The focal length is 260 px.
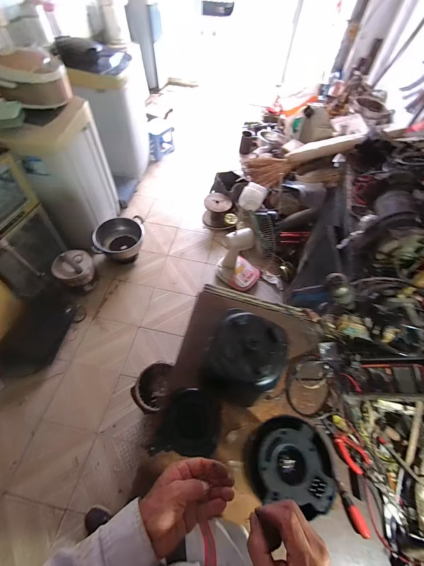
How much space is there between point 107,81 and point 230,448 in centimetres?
209.7

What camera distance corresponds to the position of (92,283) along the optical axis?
1.68 m

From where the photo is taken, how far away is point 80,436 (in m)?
1.30

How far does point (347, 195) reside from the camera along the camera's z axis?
48.45 inches

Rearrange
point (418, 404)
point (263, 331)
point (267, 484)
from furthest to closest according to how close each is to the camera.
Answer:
point (418, 404) → point (263, 331) → point (267, 484)

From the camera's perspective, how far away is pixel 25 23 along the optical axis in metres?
1.82

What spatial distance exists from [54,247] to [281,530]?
1.68m

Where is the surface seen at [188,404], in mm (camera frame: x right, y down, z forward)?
(-61, 310, 669)

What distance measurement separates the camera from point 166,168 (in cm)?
246.0

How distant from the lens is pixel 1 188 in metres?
1.24

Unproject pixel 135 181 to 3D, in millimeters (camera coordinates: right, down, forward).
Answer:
(-596, -793, 2044)

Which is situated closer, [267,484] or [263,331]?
[267,484]

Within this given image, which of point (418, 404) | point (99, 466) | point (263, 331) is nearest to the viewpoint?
point (263, 331)

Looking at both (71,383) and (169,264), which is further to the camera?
(169,264)

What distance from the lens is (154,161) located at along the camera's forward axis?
2482 millimetres

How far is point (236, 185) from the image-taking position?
216.3 centimetres

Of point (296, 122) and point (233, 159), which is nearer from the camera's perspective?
point (296, 122)

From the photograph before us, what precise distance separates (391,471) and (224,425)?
16.98 inches

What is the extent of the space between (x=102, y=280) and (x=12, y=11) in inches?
73.86

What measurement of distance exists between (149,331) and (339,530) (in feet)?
4.07

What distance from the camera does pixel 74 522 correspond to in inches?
44.62

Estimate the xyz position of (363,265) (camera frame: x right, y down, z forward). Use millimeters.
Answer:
(564, -65, 971)

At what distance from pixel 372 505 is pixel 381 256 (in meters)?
0.67
